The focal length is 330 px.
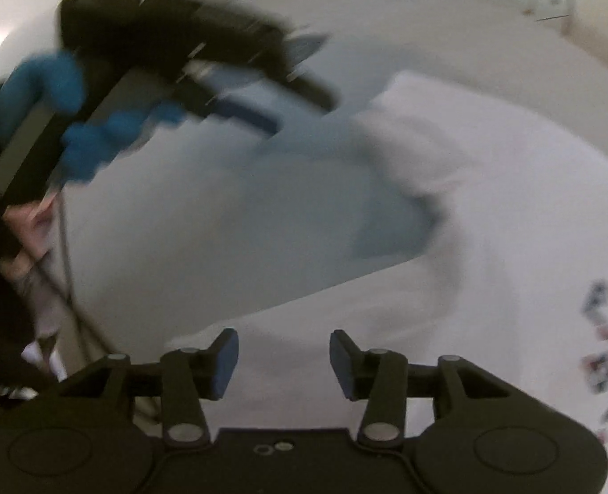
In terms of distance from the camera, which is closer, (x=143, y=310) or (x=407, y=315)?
(x=407, y=315)

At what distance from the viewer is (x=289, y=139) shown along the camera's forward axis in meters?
0.275

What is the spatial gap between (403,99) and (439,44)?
135mm

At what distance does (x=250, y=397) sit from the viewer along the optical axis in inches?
7.19

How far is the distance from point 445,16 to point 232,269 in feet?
1.468

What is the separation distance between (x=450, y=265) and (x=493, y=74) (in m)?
0.246

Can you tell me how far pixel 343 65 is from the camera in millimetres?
319

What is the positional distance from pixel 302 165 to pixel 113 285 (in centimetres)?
18.5

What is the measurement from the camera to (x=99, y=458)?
1.62 inches

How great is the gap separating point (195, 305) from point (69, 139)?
0.450ft

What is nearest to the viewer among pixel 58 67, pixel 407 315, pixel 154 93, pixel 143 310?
pixel 58 67

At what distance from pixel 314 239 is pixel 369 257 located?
0.039 metres

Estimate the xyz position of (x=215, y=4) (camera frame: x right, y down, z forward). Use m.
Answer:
(-0.043, -0.124, 0.131)

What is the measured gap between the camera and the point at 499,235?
0.203m

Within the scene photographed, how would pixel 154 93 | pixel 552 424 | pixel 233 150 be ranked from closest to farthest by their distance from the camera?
pixel 552 424 < pixel 154 93 < pixel 233 150

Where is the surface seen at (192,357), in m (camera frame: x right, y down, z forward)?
(-0.033, 0.033, 0.091)

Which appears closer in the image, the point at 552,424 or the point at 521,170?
the point at 552,424

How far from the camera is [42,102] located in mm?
123

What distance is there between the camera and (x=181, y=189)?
27.4cm

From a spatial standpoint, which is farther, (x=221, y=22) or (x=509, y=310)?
(x=509, y=310)

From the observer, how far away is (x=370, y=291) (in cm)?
20.1

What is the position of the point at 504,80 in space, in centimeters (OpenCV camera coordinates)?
(21.7, -18.1, 27.8)

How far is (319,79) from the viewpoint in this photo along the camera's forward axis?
0.312m
